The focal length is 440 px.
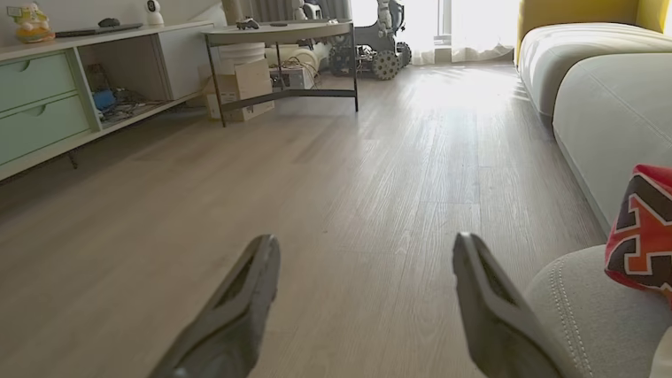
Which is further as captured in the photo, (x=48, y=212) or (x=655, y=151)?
(x=48, y=212)

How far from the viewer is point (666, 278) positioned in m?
0.287

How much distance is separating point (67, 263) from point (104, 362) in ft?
1.622

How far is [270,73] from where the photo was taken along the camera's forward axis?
291.0cm

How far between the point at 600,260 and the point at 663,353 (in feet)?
0.546

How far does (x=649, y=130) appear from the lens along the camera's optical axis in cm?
80.2

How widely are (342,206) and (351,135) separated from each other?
0.765 metres

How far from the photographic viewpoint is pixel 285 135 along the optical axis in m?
2.196

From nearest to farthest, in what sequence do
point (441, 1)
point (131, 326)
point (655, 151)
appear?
point (655, 151), point (131, 326), point (441, 1)

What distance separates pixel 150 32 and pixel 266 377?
1889 mm

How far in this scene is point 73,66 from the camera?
1741 millimetres

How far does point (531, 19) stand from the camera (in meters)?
2.643

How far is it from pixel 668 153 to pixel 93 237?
58.34 inches

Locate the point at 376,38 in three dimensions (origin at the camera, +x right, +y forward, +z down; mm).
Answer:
(313, 3355, -1156)

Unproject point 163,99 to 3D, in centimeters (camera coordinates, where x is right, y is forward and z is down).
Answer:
(-88.3, 230.5, -45.9)

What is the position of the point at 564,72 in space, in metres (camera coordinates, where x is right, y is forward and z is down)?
(0.872, 1.628, -0.446)

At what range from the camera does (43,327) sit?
3.298 ft

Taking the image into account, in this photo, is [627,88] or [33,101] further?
[33,101]

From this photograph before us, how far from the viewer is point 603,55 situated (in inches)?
56.17

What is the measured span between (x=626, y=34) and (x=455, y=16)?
2.198 meters

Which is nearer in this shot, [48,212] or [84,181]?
[48,212]

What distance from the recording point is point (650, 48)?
1.481 m

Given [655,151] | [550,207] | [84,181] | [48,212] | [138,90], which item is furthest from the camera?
[138,90]
